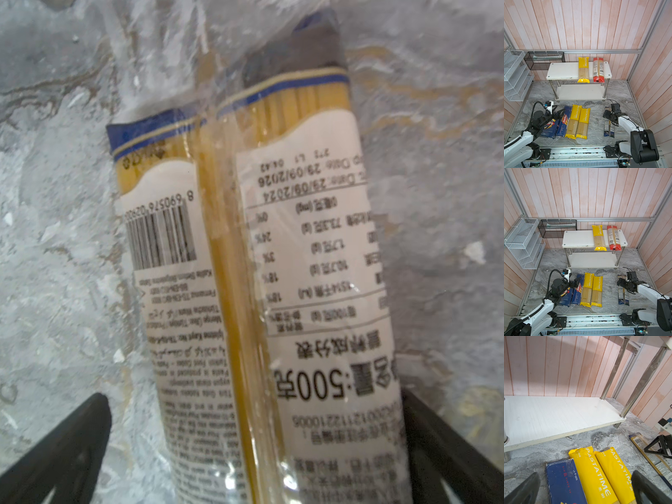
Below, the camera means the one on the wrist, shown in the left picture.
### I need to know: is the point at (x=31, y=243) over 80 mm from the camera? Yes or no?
yes

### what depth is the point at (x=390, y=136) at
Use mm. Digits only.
95

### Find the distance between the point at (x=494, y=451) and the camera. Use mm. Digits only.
94

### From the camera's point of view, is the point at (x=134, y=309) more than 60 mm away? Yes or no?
yes

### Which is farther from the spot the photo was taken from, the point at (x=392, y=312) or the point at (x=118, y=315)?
point at (x=118, y=315)

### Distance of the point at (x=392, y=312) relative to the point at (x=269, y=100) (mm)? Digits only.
76

